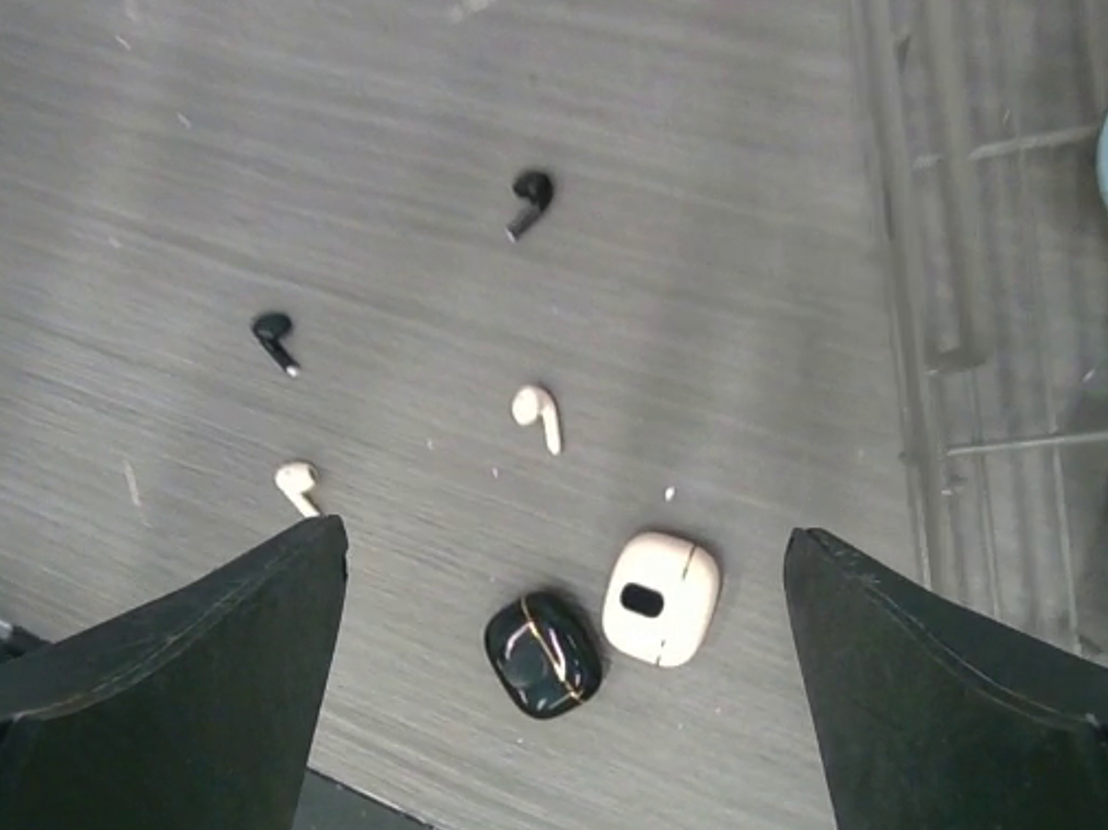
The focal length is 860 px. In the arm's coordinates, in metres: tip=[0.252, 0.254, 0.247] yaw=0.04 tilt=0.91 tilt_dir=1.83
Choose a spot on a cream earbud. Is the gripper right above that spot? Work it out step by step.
Cream earbud: pixel (533, 404)
Where the gripper would land: (710, 488)
Offset right in the picture: about -0.077 m
Offset up in the picture: about 0.036 m
Picture right, in the arm's axes = (cos(yaw), sin(yaw)) = (cos(0.04), sin(0.04)) = (0.999, 0.040)
Picture up, in the arm's axes = (-sin(yaw), cos(yaw)) = (-0.040, 0.999)
Move = offset right * picture right + offset up * picture up = -0.077 * (0.999, 0.040) + 0.036 * (-0.040, 0.999) = (-0.078, 0.033) m
Goal = tip + move = (0.252, 0.254) + (-0.078, 0.033) = (0.174, 0.287) m
Distance to move = sqrt((-0.078)^2 + 0.033^2) = 0.085 m
Lined up (within 0.02 m)? 0.085 >= 0.02, so no
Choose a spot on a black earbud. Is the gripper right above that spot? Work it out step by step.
Black earbud: pixel (533, 185)
Where the gripper would land: (710, 488)
Offset right in the picture: about -0.077 m
Offset up in the picture: about 0.132 m
Picture right, in the arm's axes = (cos(yaw), sin(yaw)) = (cos(0.04), sin(0.04)) = (0.999, 0.040)
Picture up, in the arm's axes = (-sin(yaw), cos(yaw)) = (-0.040, 0.999)
Move = offset right * picture right + offset up * picture up = -0.077 * (0.999, 0.040) + 0.132 * (-0.040, 0.999) = (-0.082, 0.129) m
Goal = tip + move = (0.252, 0.254) + (-0.082, 0.129) = (0.170, 0.383) m
Distance to move = sqrt((-0.082)^2 + 0.129^2) = 0.153 m
Lined up (within 0.02 m)? 0.153 >= 0.02, so no
